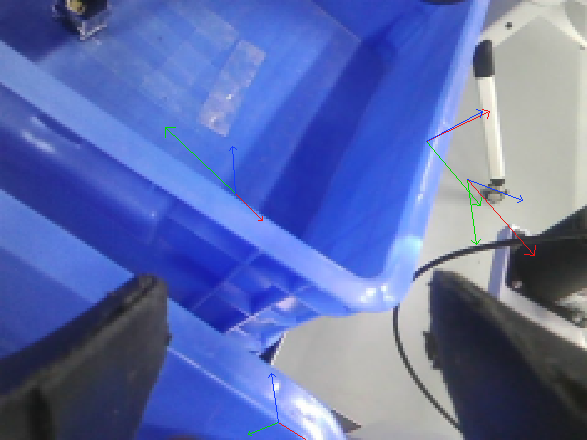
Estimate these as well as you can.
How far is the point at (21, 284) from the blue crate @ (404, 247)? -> 16.1 cm
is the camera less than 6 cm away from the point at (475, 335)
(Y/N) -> N
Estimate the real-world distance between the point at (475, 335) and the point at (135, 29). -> 40.2 cm
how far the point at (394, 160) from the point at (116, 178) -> 18.5 cm
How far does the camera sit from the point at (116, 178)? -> 19.1 cm
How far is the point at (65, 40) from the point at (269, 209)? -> 21.3 cm
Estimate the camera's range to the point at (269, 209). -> 39.8 cm
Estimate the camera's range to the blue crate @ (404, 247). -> 22.1 cm
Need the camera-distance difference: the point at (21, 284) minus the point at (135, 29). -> -24.4 cm
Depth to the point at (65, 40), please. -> 36.5 cm
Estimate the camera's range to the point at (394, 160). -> 30.8 cm
